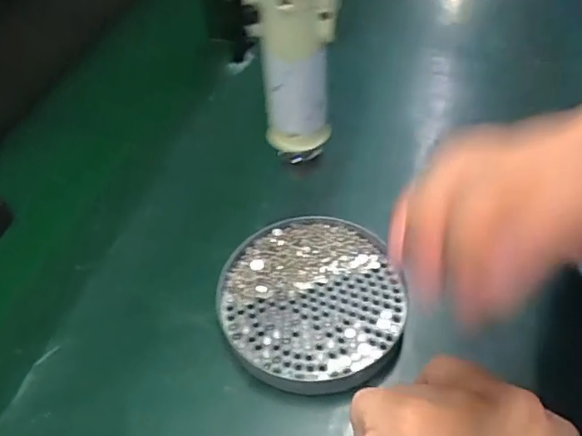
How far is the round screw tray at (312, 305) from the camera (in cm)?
33.4
